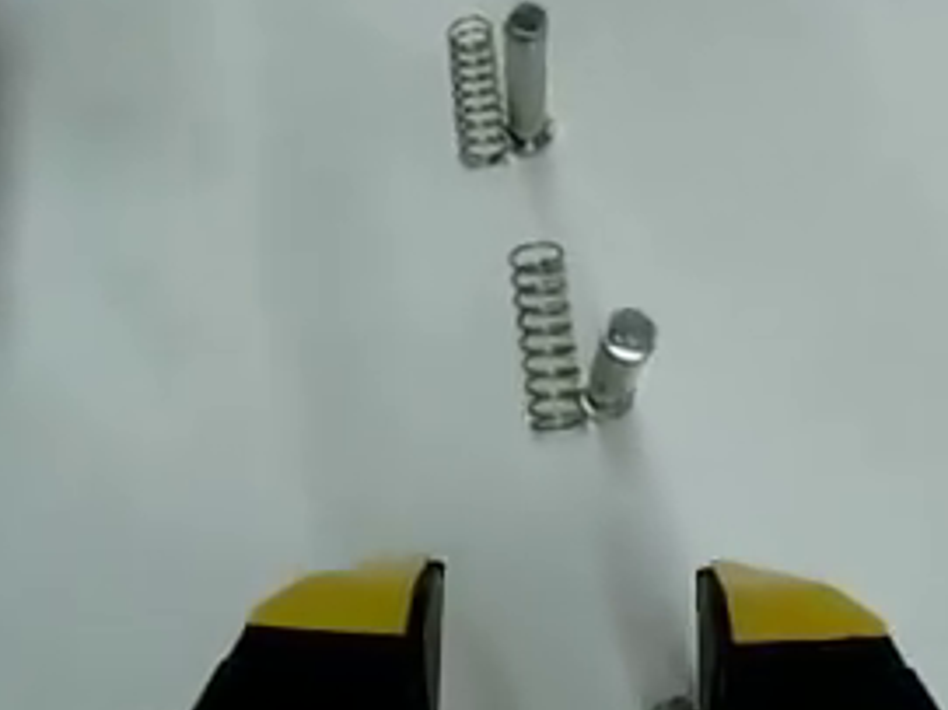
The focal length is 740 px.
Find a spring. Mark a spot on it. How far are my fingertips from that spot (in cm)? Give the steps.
Where the fingertips would meet: pixel (573, 588), depth ≈ 12.5 cm
Spring: pixel (536, 267), depth ≈ 22.1 cm
Ahead = object depth - fingertip depth = 22.1 - 12.5 = 9.6 cm
Right of the fingertips ≈ -0.8 cm
Down from the fingertips ≈ -5.6 cm
Straight-line distance = √(ahead² + right² + down²) = √(9.6² + (-0.8)² + (-5.6)²) = 11.1 cm
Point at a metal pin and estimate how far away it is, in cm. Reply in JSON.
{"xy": [529, 22], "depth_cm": 18.8}
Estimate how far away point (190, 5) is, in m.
0.262
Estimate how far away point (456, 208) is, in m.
0.229
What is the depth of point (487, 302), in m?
0.217
